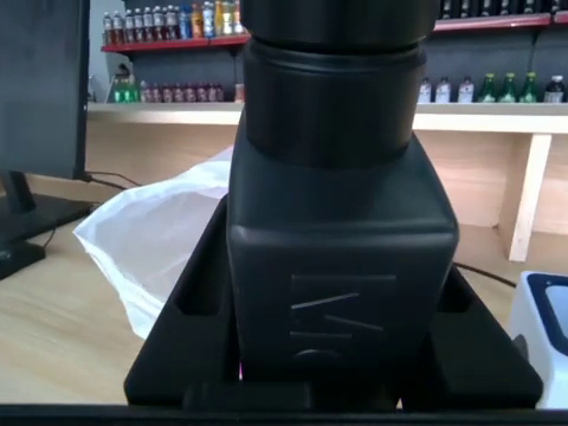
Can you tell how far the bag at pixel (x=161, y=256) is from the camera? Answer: 16 in.
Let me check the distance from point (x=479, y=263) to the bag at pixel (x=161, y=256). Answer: 16 in.
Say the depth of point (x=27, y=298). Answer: 19 in.
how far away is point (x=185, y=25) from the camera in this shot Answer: 86 in.
